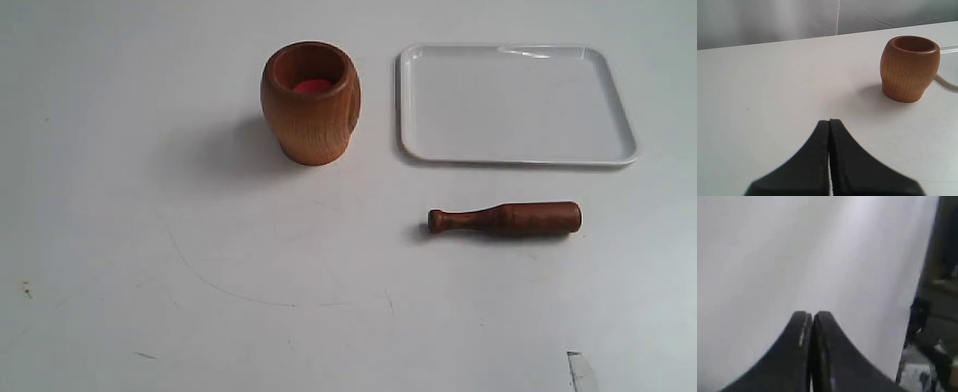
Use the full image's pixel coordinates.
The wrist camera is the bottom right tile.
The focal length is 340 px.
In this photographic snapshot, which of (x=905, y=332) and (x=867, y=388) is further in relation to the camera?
(x=905, y=332)

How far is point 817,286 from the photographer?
2.811 feet

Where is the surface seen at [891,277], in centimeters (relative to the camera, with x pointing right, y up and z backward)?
(16.1, 4.3, -86.9)

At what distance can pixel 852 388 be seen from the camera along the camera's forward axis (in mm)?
71

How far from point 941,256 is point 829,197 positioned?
3.052m

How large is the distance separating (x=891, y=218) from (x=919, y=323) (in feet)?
10.182

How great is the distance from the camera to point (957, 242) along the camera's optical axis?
3.588m

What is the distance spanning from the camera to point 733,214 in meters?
0.798

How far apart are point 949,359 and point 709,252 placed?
10.657 feet

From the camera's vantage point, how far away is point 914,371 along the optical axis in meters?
3.073

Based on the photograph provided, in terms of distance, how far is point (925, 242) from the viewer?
861mm

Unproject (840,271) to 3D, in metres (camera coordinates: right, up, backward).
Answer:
(0.032, 0.056, -0.855)

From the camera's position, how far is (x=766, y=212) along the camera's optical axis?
2.648 feet

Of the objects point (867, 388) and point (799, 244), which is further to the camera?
point (799, 244)

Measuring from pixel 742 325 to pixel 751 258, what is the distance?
171 mm

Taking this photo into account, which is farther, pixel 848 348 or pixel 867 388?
pixel 848 348

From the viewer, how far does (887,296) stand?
2.877ft
